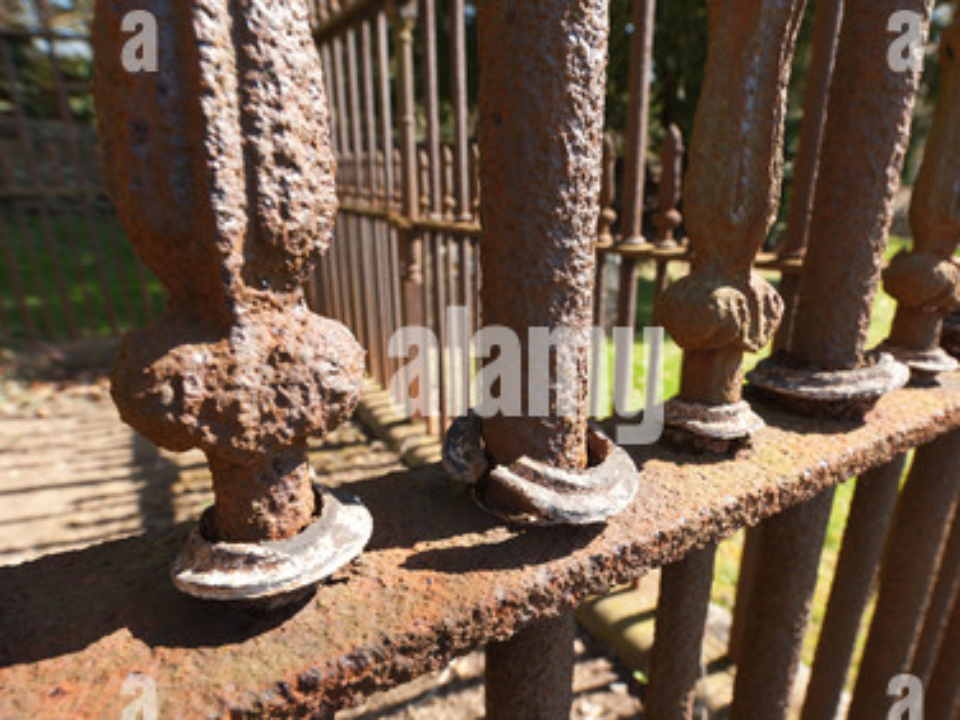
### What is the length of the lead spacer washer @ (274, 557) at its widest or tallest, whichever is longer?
about 4.2 cm

